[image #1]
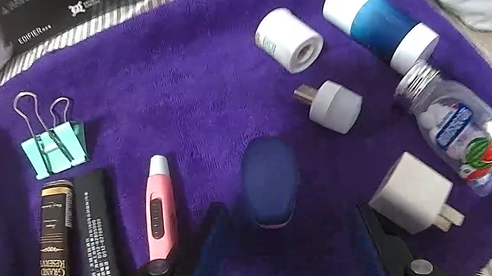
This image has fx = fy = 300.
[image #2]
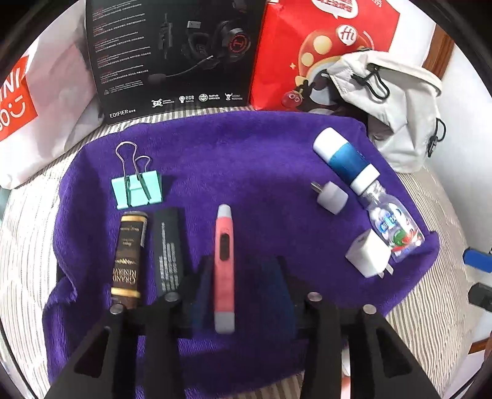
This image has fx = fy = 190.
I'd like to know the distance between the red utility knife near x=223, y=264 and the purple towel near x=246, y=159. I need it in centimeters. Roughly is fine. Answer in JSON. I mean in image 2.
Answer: {"estimate_cm": 11}
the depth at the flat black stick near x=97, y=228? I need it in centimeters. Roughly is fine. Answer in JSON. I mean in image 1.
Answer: {"estimate_cm": 12}
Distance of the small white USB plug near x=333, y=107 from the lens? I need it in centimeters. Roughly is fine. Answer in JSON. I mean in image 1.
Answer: {"estimate_cm": 15}
